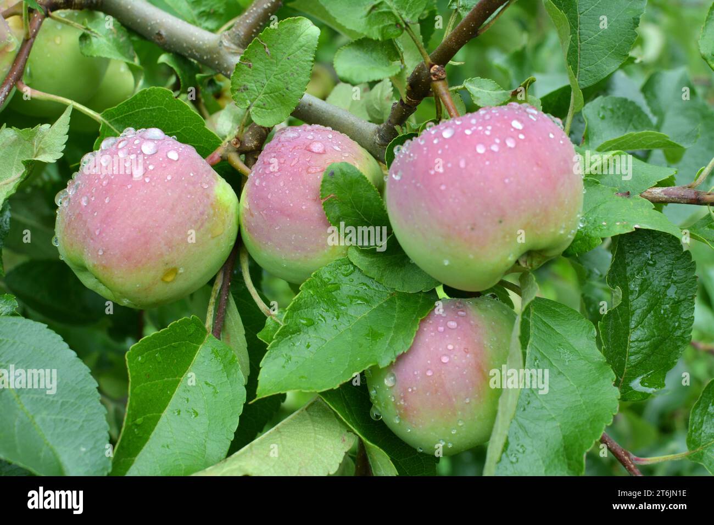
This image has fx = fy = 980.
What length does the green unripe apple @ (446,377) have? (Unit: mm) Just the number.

64

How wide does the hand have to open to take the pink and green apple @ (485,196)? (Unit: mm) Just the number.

69

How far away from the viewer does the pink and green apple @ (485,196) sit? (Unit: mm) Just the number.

340

